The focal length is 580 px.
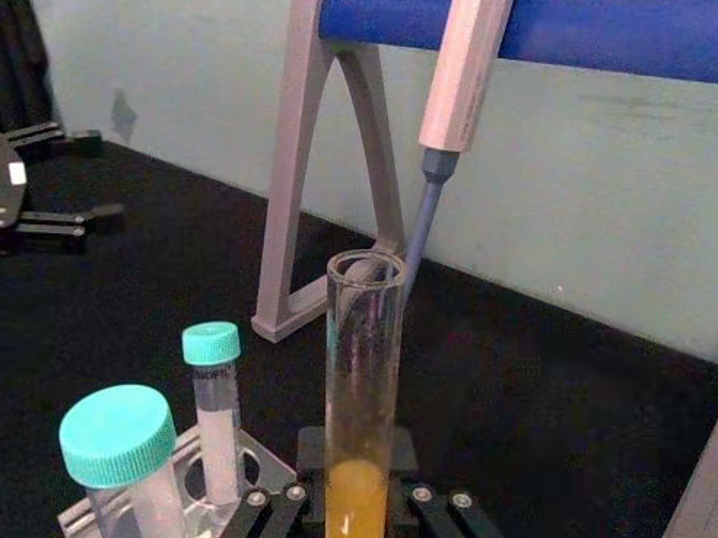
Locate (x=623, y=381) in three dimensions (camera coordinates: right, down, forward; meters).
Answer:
(0.172, 0.073, 0.382)

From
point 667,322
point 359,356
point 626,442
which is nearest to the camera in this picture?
point 359,356

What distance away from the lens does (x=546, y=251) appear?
0.451 metres

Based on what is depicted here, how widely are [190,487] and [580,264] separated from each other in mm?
327

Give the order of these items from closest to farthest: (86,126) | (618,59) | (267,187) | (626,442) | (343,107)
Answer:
1. (618,59)
2. (626,442)
3. (343,107)
4. (267,187)
5. (86,126)

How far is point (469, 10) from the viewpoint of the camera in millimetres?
254

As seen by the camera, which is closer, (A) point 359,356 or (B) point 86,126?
(A) point 359,356

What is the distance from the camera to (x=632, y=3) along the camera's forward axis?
0.241 metres

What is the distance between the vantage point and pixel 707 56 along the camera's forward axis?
0.747ft

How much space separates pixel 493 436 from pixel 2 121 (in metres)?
0.878

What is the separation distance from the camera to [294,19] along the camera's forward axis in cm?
34.9

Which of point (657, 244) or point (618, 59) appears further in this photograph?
point (657, 244)

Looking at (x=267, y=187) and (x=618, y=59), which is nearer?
(x=618, y=59)

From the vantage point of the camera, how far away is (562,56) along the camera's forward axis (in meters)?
0.261

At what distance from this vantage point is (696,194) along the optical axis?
0.370 meters

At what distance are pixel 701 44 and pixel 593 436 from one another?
216 millimetres

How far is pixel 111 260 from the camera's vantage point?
1.677 feet

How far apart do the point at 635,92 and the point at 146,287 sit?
389 mm

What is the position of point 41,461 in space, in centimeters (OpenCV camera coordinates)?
(-17.7, 10.8, 31.0)

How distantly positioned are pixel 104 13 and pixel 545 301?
640mm

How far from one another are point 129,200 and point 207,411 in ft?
1.573

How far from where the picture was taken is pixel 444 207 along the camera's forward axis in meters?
0.496

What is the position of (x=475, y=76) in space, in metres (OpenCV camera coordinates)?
(0.053, -0.089, 0.266)
